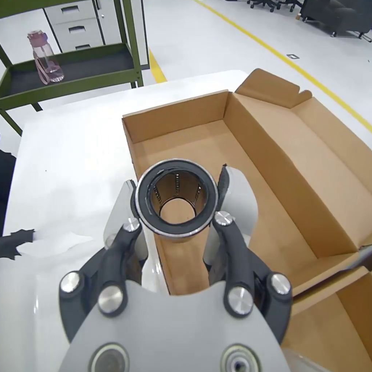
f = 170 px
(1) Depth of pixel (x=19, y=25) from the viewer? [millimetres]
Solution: 2298 mm
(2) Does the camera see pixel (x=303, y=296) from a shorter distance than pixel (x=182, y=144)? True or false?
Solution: true
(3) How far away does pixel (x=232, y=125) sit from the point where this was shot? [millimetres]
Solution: 344 mm
